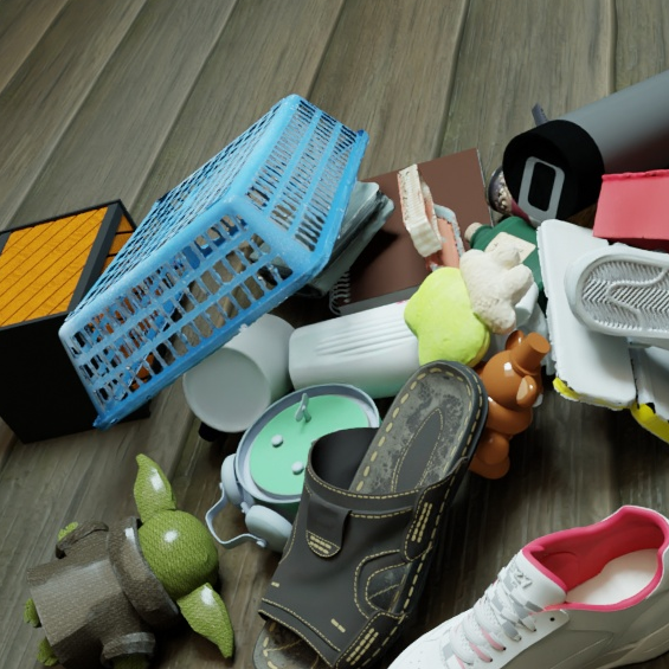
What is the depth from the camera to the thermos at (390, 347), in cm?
92.4
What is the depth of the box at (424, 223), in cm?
99.6
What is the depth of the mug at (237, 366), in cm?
96.0
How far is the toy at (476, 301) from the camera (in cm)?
83.1
